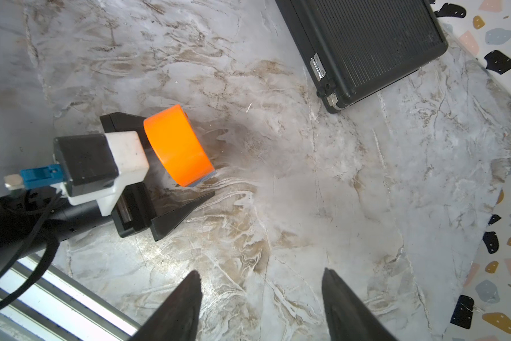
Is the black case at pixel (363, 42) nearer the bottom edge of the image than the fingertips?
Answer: No.
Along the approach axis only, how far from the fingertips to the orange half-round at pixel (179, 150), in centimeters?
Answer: 8.2 cm or so.
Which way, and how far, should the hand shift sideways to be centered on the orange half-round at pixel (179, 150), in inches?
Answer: Should be 2.7 in left.
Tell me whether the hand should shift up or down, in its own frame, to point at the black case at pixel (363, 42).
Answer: It's up in the gripper's frame.
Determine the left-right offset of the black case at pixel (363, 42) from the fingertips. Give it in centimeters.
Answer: Estimate: 14.2 cm right.
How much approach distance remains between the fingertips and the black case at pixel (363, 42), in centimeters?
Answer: About 26.4 cm.
